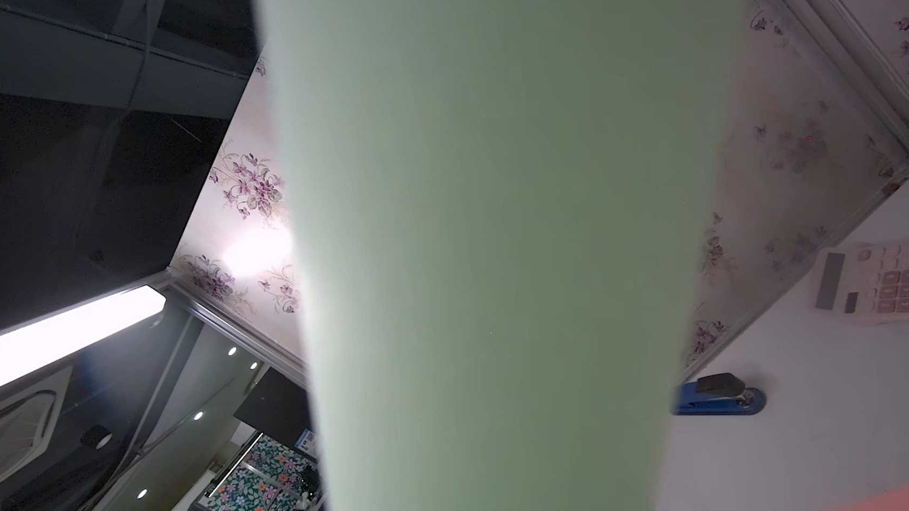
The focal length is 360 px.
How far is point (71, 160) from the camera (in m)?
2.192
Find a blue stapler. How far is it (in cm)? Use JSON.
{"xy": [718, 394], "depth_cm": 56.0}
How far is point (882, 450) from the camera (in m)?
0.399
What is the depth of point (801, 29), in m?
0.558
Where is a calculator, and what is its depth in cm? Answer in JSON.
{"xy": [883, 283], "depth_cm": 47.5}
